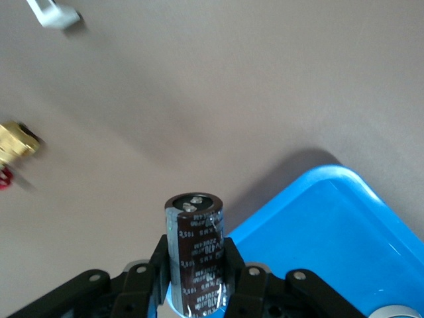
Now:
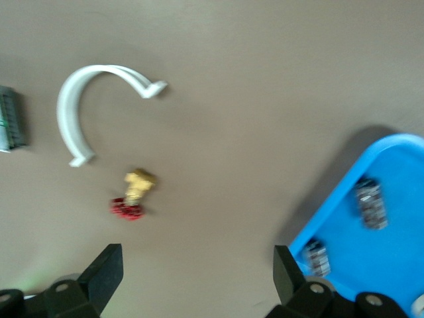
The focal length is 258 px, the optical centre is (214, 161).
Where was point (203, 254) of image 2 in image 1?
[84, 253]
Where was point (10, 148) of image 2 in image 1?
out of view
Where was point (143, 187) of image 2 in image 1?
[11, 149]
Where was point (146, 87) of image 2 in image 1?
[45, 8]
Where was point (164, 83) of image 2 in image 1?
[74, 14]
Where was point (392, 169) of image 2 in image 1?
[321, 203]
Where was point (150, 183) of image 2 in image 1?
[25, 147]
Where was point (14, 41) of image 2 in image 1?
out of view
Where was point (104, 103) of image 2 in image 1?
out of view
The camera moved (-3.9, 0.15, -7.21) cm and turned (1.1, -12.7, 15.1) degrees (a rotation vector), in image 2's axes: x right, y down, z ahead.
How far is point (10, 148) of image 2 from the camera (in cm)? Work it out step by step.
Same point in image 1: out of view, so can't triangulate
Estimated depth ≈ 40.5 cm
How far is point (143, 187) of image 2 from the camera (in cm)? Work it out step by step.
Same point in image 1: (11, 149)
Lens distortion: small
Corrected for the turn = (11, 149) rotated by (-1.1, 12.7, -15.1) degrees = (94, 195)
Disparity in x = 94 − 143 = -49 px
Pixels from centre = 94 − 214 = -120 px
Depth = (focal length × move right − pixels from centre × move ahead) ÷ disparity = (258 × (-3.9) − (-120) × (-7.21)) ÷ (-49) = (-1006.2 − 865.2) ÷ (-49) = -1871.4 ÷ (-49) = 38.2 cm
